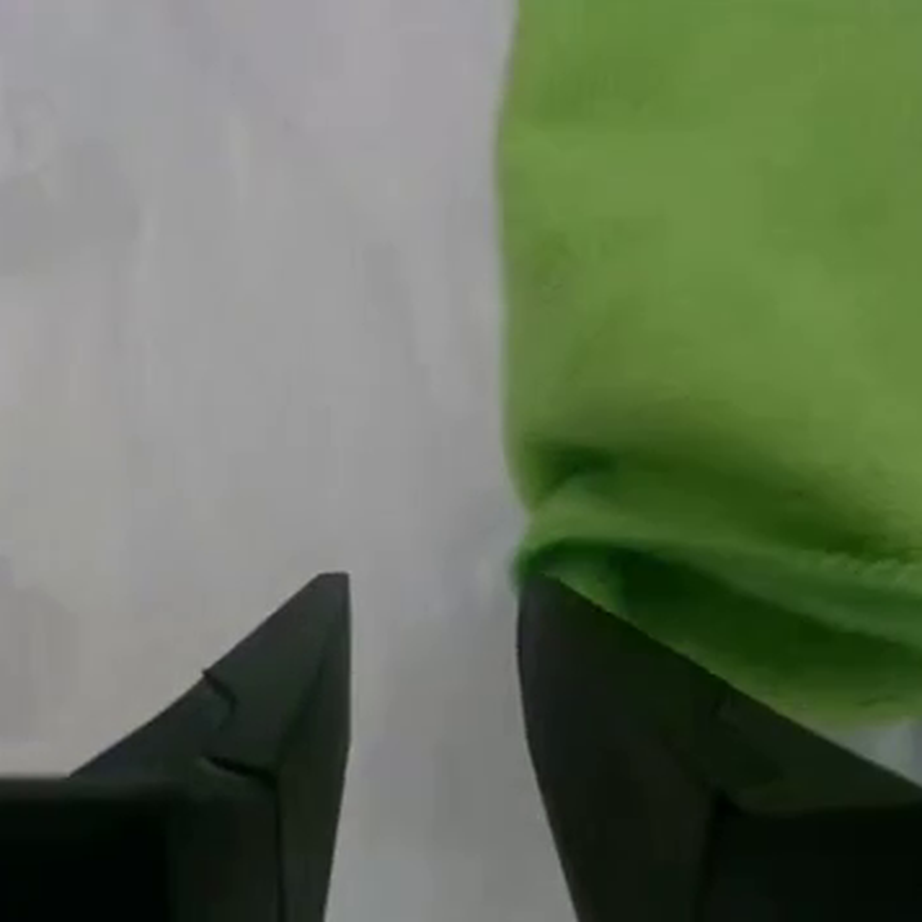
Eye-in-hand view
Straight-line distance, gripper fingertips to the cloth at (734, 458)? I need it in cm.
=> About 4.3 centimeters
